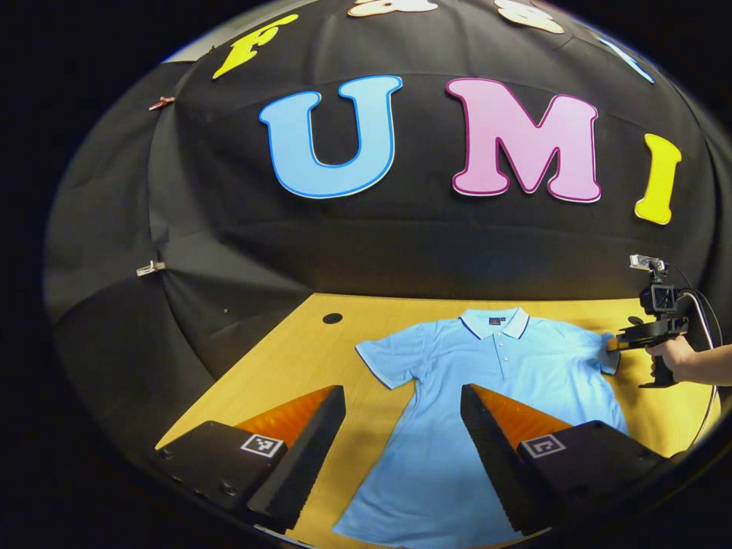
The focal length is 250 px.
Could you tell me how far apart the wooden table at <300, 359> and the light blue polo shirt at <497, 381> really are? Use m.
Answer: Approx. 0.387 m.
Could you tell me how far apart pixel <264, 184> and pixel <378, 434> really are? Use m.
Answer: Approx. 0.627 m.
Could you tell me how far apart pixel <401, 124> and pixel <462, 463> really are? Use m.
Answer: Approx. 0.640 m.
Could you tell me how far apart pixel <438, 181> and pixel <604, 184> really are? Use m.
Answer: Approx. 0.395 m.
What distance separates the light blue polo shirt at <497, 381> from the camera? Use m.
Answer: Approx. 0.331 m.
